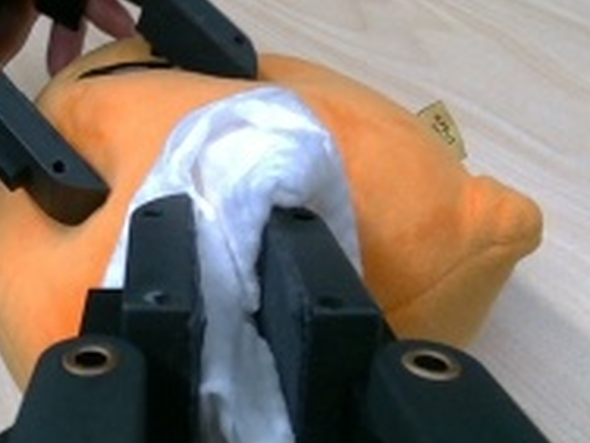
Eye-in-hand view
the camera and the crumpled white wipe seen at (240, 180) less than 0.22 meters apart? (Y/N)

Y.

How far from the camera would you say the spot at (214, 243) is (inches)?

Around 3.8 inches.

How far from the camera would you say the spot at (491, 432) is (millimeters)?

Around 63 millimeters.

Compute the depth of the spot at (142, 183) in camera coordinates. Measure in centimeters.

Around 13.1 centimeters.

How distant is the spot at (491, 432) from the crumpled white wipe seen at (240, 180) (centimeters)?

Around 4.7 centimeters.

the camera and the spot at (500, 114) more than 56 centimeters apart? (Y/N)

N.

